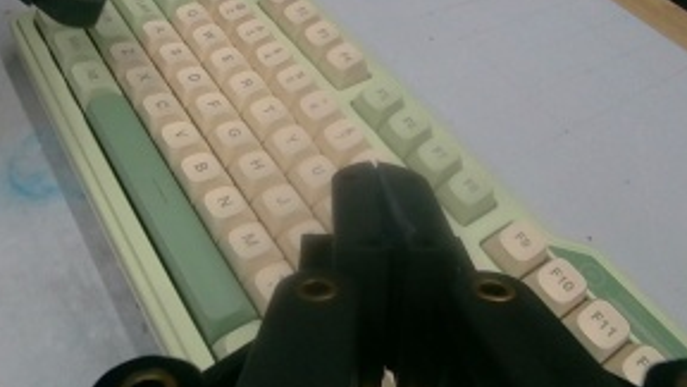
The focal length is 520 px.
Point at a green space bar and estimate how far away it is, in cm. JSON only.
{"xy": [199, 271], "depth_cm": 17.5}
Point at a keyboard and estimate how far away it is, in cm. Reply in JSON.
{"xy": [215, 96], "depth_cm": 22.2}
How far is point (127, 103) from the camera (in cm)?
22.0
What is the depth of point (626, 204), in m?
0.262
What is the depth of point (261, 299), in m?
0.171
